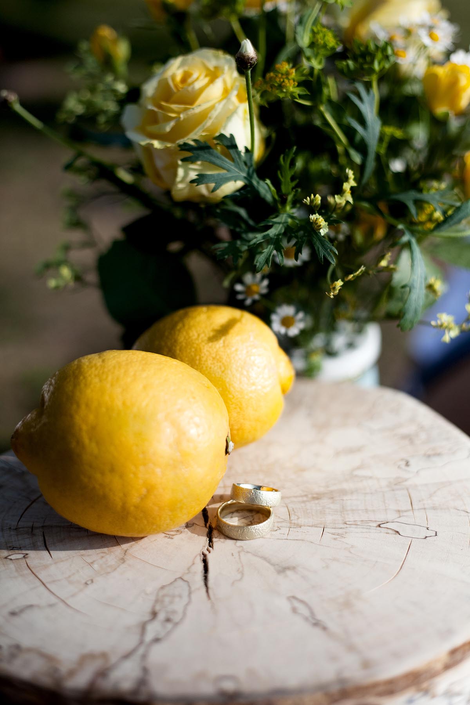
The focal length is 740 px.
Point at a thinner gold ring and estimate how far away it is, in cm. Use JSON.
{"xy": [240, 528], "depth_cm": 31.0}
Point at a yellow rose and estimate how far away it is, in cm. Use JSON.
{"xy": [189, 116], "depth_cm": 32.5}
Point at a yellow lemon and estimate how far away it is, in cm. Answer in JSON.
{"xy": [126, 441], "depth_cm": 27.8}
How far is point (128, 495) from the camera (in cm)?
27.9
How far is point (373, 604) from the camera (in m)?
0.277
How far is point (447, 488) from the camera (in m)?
0.340
